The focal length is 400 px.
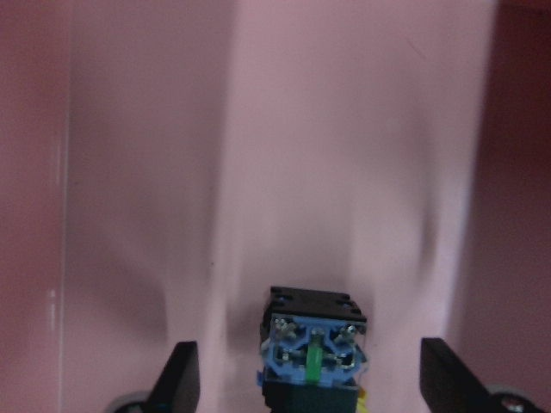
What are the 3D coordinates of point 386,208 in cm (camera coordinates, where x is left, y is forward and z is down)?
(-4.4, 16.0, 0.0)

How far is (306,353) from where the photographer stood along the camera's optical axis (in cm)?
13.8

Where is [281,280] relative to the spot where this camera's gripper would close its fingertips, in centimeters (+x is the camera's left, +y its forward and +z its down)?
(1.0, 0.1, -2.8)

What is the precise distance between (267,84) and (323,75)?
2.2cm

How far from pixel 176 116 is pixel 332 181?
6.5cm

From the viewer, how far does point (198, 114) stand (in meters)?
0.152

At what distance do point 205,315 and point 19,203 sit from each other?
7.8cm

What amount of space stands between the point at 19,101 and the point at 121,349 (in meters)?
0.100

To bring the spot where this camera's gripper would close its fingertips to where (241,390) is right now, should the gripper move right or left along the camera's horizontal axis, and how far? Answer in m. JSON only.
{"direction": "left", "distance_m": 0.023}

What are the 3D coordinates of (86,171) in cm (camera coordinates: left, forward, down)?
(7.2, 15.2, -1.4)

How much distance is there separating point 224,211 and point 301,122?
0.046 meters

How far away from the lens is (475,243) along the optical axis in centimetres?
16.3

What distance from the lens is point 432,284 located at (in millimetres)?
165

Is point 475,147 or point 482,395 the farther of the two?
point 475,147

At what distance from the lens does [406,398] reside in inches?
4.16

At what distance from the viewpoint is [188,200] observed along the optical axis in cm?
15.6

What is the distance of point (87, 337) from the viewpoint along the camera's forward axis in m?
0.161

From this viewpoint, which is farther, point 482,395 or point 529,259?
point 529,259

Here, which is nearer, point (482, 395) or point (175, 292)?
point (482, 395)

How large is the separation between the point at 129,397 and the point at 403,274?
0.110m

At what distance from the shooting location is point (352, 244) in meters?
0.161

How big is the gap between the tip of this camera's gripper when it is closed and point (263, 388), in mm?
28

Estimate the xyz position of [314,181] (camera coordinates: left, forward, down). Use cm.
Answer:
(-1.5, 15.7, -1.0)

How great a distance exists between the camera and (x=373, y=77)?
15.3 cm
